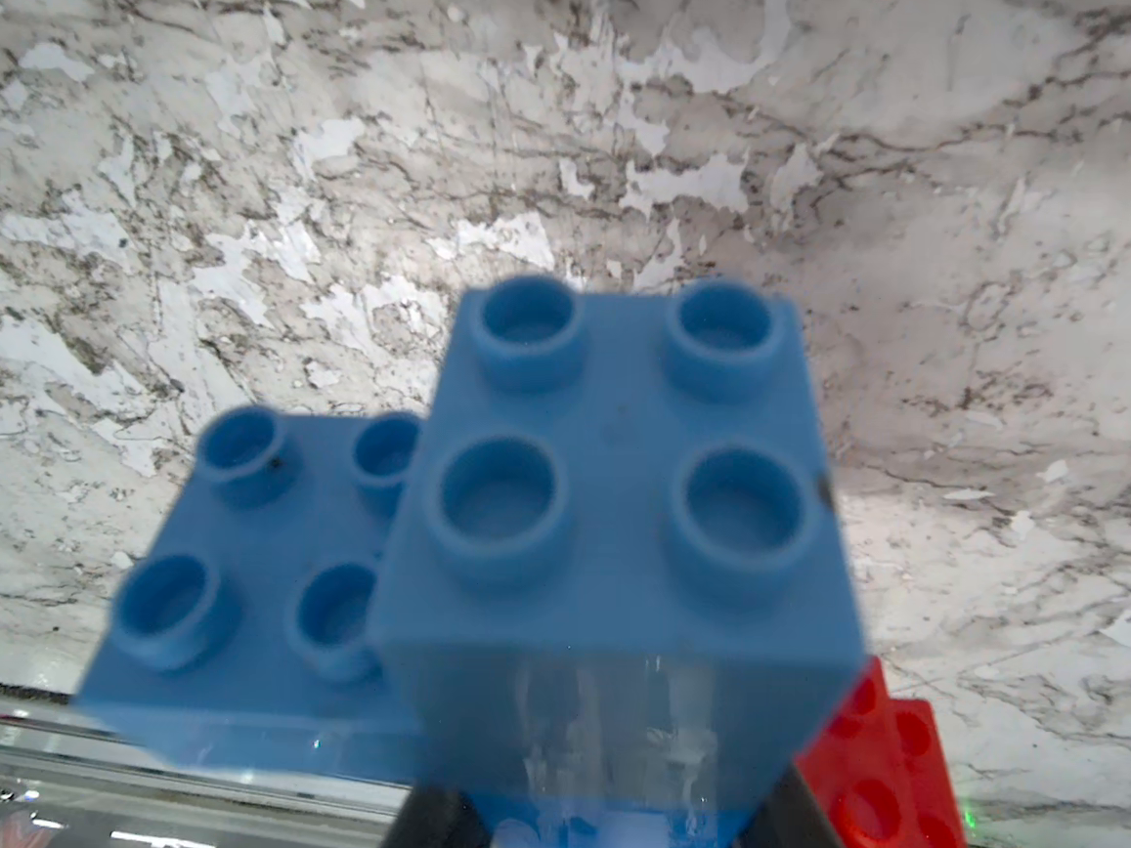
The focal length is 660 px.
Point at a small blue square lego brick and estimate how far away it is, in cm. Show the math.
Pixel: (614, 617)
Endpoints: (389, 550), (845, 559)
Size in pixels = sqrt((845 - 389)^2 + (559 - 550)^2) = 456 px
Actual size: about 3.3 cm
Depth = focal length * actual size / size in pixels = 660 * 3.3 / 456 = 4.8 cm
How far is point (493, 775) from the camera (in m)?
0.064
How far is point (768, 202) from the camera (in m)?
0.140
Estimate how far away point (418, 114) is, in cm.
13.5
